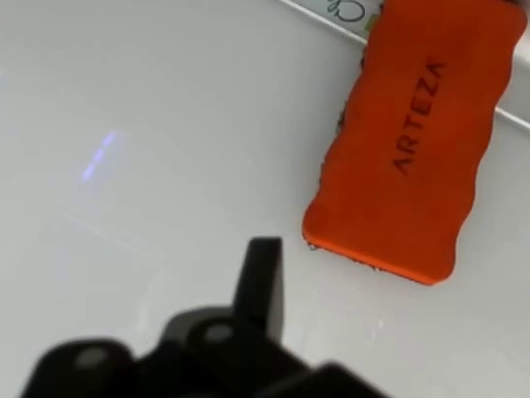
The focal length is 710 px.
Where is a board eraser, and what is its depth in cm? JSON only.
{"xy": [395, 194], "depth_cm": 24.9}
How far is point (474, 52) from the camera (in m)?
0.265
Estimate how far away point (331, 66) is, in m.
0.301
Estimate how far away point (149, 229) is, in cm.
30.4
